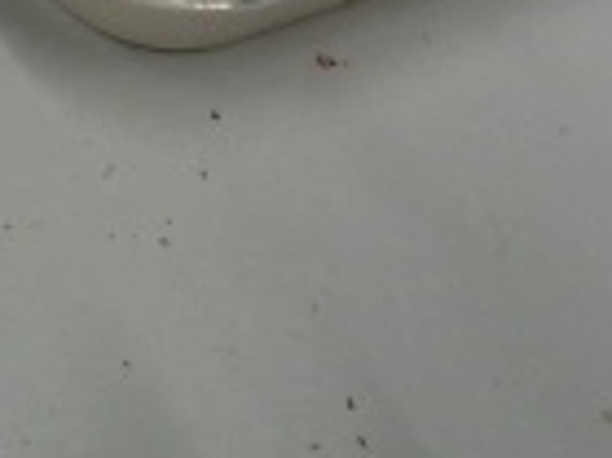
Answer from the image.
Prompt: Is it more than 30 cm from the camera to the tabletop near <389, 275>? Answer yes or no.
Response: no

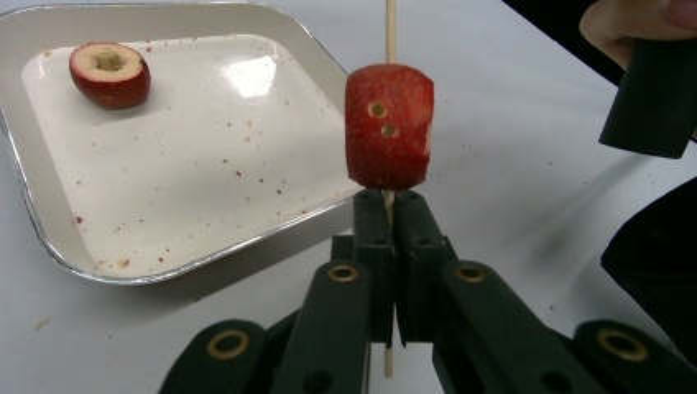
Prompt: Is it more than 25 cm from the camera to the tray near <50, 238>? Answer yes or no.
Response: no

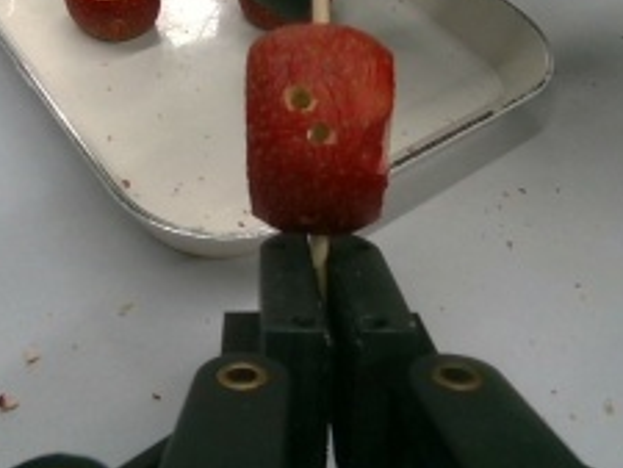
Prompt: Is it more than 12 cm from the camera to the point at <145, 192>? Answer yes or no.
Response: yes

